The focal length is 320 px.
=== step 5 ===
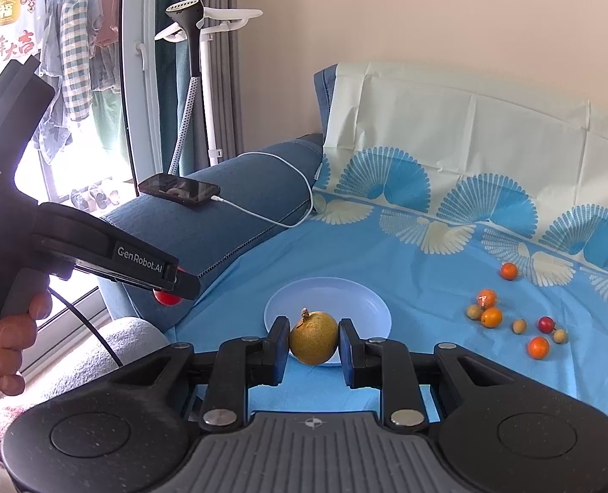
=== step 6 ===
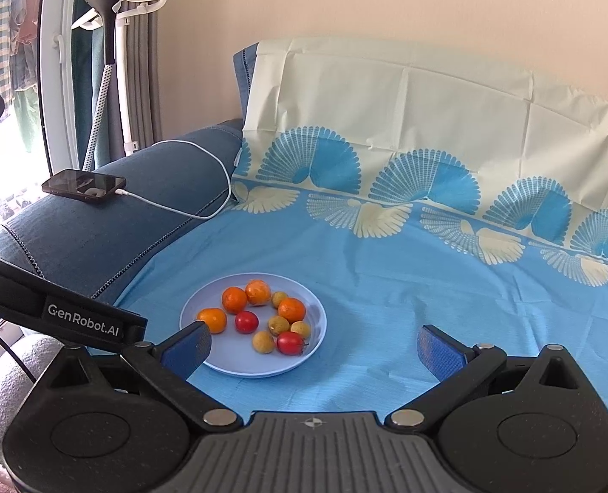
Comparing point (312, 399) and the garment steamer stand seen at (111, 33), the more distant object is the garment steamer stand seen at (111, 33).
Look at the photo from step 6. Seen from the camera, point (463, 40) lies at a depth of 63.5 cm.
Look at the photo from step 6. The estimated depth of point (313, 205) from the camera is 76.7 cm.
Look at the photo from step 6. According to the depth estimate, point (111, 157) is 92.6 cm from the camera.
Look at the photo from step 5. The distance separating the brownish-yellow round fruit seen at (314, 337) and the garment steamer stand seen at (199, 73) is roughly 98.4 cm.
